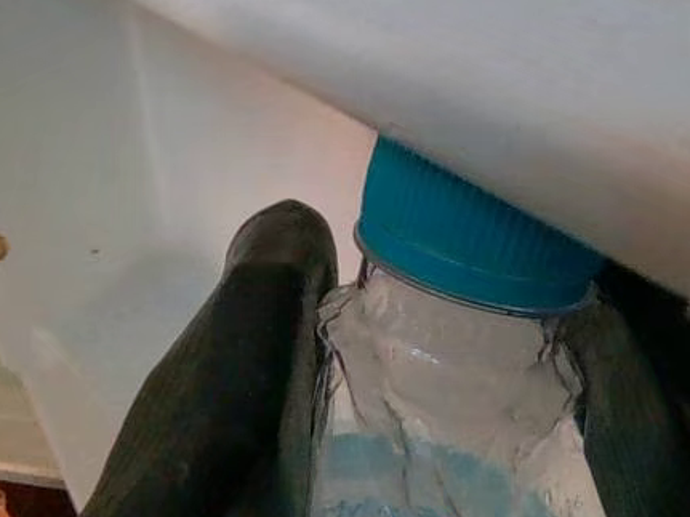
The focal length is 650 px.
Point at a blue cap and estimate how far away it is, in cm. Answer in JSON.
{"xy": [433, 229], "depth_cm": 7.1}
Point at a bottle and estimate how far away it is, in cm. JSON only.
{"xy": [412, 421], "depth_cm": 7.9}
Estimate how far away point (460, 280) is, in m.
0.072
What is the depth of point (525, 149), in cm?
7.6
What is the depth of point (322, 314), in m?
0.080
